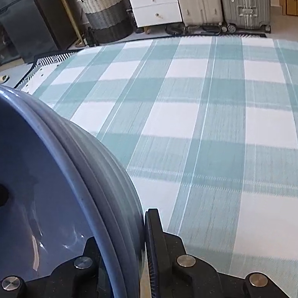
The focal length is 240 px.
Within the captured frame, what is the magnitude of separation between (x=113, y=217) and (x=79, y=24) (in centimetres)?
239.1

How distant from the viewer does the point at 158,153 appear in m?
0.335

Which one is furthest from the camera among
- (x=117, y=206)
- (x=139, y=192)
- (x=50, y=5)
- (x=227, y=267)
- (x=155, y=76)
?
(x=50, y=5)

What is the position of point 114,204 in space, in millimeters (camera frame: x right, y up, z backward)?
(-12, -19, -78)

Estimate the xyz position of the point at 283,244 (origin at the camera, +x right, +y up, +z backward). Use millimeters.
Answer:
(149, -101, -211)

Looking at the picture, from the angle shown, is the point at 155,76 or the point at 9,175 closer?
the point at 9,175

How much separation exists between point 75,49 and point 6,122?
2182 millimetres

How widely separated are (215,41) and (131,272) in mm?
573

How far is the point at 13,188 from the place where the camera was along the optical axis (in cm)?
15.8

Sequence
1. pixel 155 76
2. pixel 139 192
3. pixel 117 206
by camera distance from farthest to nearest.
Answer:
pixel 155 76 > pixel 139 192 > pixel 117 206

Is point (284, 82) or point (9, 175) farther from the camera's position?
point (284, 82)

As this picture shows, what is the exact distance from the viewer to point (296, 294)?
0.171 meters

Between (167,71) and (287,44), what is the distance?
1.051ft

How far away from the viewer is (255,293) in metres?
0.059

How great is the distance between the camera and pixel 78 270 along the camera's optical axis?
0.070 m

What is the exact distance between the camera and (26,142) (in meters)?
0.144

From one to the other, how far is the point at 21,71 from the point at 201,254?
8.129 ft

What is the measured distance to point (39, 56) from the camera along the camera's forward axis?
83.02 inches

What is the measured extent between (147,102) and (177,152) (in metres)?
0.133

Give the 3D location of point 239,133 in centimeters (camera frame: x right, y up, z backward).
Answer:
(13.2, 2.3, -32.4)

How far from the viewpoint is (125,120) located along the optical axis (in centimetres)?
40.2

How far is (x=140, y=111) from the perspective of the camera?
40.7cm
